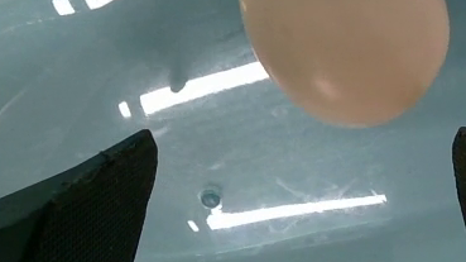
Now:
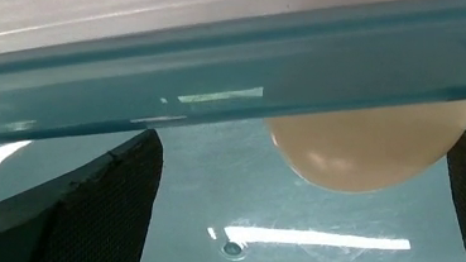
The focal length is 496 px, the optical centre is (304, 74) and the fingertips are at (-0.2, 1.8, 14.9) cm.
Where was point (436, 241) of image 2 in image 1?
[424, 175]
